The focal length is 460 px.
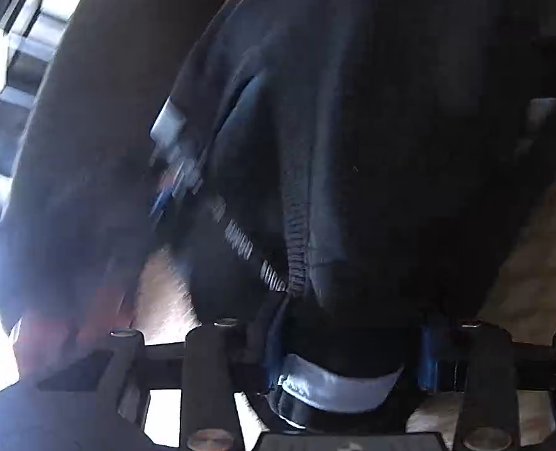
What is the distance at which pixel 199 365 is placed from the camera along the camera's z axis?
8.1 centimetres

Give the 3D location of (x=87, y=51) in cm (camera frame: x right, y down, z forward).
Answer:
(-32.7, -28.0, 69.5)

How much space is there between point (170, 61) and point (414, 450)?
0.755m

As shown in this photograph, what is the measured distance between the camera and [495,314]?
16.1 cm

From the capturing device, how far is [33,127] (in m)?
0.663

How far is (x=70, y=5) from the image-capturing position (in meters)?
1.165

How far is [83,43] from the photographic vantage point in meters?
0.696

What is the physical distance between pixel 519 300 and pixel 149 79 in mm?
681

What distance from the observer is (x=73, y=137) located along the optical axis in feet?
2.173

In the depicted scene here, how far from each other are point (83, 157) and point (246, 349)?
645 mm

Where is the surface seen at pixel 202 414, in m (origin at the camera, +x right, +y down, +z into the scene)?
(-0.012, 0.029, 0.067)

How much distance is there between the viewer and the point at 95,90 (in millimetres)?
685

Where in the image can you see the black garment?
[401, 86]

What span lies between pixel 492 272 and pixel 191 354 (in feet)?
0.395

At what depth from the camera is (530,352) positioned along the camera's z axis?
78 millimetres
